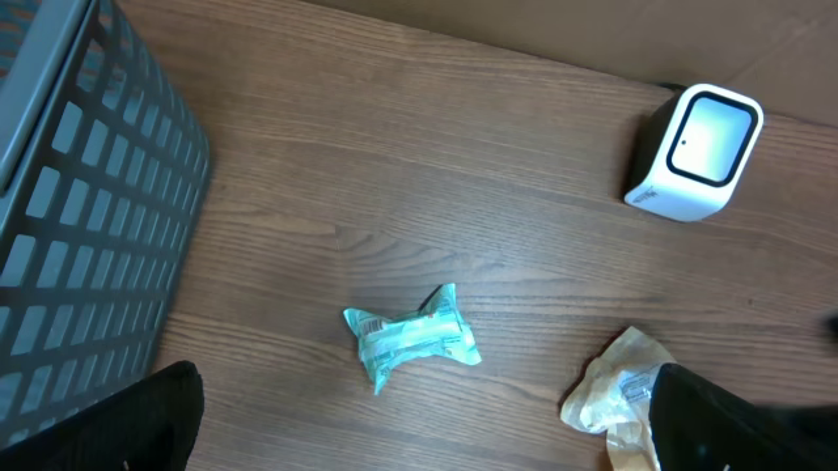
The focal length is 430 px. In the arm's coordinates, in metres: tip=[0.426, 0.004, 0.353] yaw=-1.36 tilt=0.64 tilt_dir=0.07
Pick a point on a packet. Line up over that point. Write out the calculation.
Packet: pixel (428, 332)
Spot straight below the gripper: (385, 330)
Error right in the picture ≈ 0.042 m
Error up in the picture ≈ -0.002 m
Picture right, in the arm's axes = (cos(yaw), sin(yaw)) = (cos(-1.36), sin(-1.36)) = (0.209, -0.978)
Picture up, in the arm's axes = (-sin(yaw), cos(yaw)) = (0.978, 0.209)
Move = error right × picture right + error up × picture up = 0.042 × (0.209, -0.978) + (-0.002) × (0.978, 0.209) = (0.007, -0.041) m
New position = tip + move = (0.426, 0.004) + (0.007, -0.041) = (0.433, -0.037) m
Length of the move = √(0.007² + (-0.041)²) = 0.042 m
Lined up already (within 0.02 m)? 0.042 ≥ 0.02, so no
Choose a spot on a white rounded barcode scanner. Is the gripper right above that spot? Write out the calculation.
White rounded barcode scanner: pixel (697, 138)
Spot straight below the gripper: (385, 330)
Error right in the picture ≈ 0.306 m
Error up in the picture ≈ 0.192 m
Picture right, in the arm's axes = (cos(yaw), sin(yaw)) = (cos(-1.36), sin(-1.36)) = (0.209, -0.978)
Picture up, in the arm's axes = (-sin(yaw), cos(yaw)) = (0.978, 0.209)
Move = error right × picture right + error up × picture up = 0.306 × (0.209, -0.978) + 0.192 × (0.978, 0.209) = (0.252, -0.259) m
New position = tip + move = (0.426, 0.004) + (0.252, -0.259) = (0.678, -0.255) m
Length of the move = √(0.252² + (-0.259)²) = 0.361 m
Lined up (within 0.02 m)? 0.361 ≥ 0.02, so no
